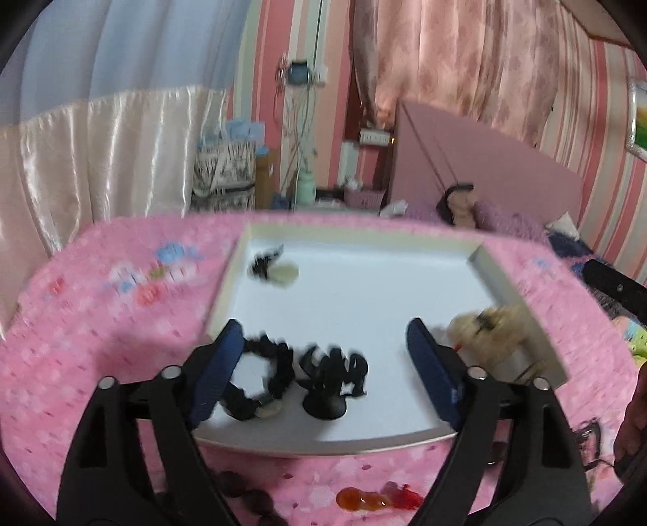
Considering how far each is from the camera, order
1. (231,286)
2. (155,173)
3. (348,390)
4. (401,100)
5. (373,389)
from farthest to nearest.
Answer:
(401,100) → (155,173) → (231,286) → (373,389) → (348,390)

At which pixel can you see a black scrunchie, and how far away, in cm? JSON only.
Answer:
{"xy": [267, 372], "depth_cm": 17.0}

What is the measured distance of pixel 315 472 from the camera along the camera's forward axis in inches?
4.49

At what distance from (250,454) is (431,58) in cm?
139.0

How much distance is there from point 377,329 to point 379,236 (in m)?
0.12

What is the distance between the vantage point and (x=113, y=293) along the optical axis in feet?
0.63

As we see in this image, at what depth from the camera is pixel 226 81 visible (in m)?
0.83

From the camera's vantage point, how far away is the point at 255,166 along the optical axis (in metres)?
0.80

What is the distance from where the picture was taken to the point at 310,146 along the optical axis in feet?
3.51

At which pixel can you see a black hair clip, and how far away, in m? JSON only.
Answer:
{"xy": [332, 372], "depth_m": 0.138}

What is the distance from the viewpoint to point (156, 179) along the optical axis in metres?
0.50

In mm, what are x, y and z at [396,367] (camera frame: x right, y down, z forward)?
(60, 89, 186)

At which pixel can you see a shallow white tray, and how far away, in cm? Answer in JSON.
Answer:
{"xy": [477, 259], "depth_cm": 31.0}

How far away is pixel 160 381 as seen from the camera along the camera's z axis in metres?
0.06

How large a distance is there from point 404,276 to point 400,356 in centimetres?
11.0

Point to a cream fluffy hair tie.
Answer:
(485, 332)

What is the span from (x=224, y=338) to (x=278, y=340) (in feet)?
0.37

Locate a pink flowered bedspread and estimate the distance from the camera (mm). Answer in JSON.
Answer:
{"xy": [121, 324], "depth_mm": 171}

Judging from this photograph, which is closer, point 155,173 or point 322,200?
point 155,173

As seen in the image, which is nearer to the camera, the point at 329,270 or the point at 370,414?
the point at 370,414

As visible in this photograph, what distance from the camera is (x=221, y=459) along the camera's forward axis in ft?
0.36

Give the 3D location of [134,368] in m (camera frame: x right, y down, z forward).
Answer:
(-0.151, 0.088, 0.144)
